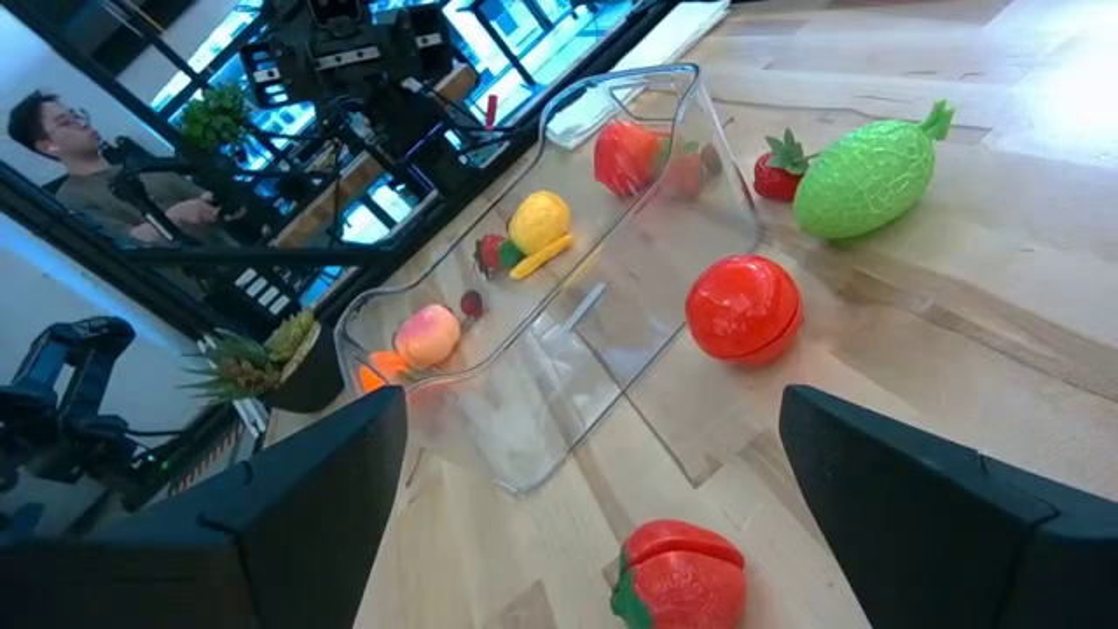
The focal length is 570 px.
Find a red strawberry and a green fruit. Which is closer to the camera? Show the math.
Red strawberry: at (781, 165), depth ≈ 33.2 cm
Green fruit: at (867, 177), depth ≈ 26.2 cm
Comparison: 26.2 < 33.2
Closer: green fruit
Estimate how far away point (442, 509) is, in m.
0.360
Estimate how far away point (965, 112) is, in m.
0.304
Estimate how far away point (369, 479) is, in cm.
8.7
